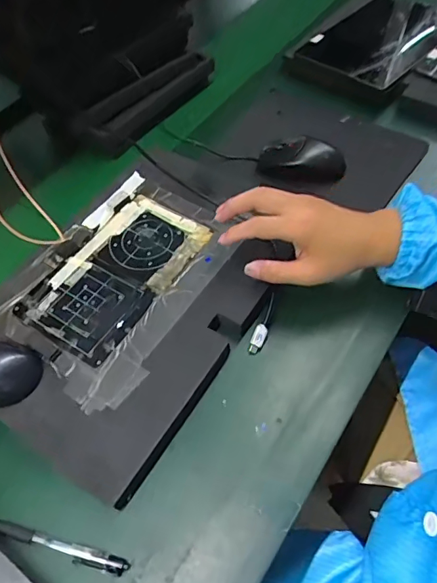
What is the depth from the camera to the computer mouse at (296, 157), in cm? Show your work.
Opposite edges: (257, 158), (346, 163)
Real span across the line of sight ≈ 12.0 cm
Span in pixels = √((346 - 257)² + (163 - 158)²) = 89 px
Focal length ≈ 470 px
Depth = focal length × real span / span in pixels = 470 × 12.0 / 89 = 63.4 cm
